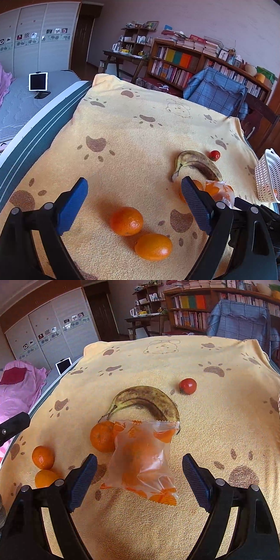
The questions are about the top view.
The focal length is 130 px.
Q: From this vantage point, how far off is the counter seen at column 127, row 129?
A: 28.8 cm.
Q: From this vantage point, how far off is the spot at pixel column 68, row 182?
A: 16.8 cm.
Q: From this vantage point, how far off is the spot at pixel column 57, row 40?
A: 199.6 cm.
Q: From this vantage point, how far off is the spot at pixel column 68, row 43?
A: 220.3 cm.
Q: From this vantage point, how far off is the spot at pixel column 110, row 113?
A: 31.9 cm.
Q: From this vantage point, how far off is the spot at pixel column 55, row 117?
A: 27.8 cm.
